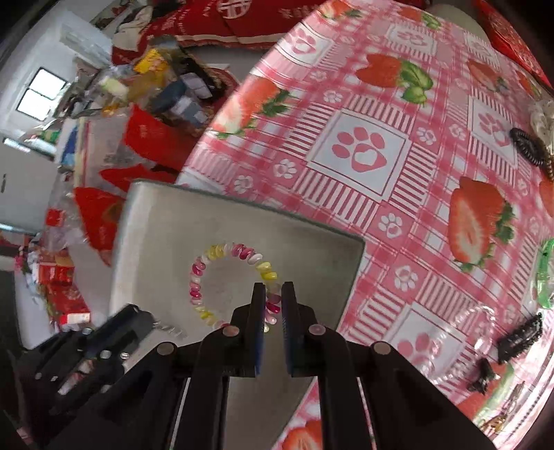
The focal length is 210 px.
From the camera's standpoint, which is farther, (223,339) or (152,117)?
(152,117)

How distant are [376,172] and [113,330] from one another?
225 mm

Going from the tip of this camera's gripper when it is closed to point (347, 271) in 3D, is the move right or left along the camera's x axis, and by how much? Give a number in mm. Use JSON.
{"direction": "right", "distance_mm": 51}

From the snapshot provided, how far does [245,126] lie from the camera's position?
19.6 centimetres

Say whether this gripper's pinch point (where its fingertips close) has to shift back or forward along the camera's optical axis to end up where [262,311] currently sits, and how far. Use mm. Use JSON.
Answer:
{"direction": "back", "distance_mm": 38}

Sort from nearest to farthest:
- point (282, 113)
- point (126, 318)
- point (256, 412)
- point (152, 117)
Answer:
point (126, 318), point (256, 412), point (282, 113), point (152, 117)

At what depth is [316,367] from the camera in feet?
0.21

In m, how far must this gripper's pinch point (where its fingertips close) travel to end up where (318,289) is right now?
0.03

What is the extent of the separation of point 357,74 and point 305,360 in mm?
254

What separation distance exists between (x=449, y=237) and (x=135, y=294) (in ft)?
1.00

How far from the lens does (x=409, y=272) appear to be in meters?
0.13

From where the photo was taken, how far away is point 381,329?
132 millimetres

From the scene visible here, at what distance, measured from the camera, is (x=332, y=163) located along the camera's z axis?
0.16 meters

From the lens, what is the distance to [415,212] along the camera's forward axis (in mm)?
136

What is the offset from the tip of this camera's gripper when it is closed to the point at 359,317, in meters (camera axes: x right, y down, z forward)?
(0.063, 0.023, 0.010)

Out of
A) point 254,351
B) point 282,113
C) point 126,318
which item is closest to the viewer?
point 254,351

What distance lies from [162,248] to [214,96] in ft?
1.63

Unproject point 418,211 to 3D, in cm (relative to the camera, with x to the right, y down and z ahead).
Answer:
(11.3, -1.9, 13.6)

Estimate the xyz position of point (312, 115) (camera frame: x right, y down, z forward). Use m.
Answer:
(0.039, -0.115, 0.176)

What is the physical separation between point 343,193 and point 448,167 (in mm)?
103

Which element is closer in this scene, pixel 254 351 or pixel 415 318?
pixel 254 351

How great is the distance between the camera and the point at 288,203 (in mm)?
171

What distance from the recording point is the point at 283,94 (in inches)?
7.50

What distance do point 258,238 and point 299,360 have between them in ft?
0.36

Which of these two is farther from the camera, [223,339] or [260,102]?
[260,102]

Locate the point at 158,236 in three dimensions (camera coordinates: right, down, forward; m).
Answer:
(-0.113, 0.000, 0.190)

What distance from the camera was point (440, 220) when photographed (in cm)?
12.8
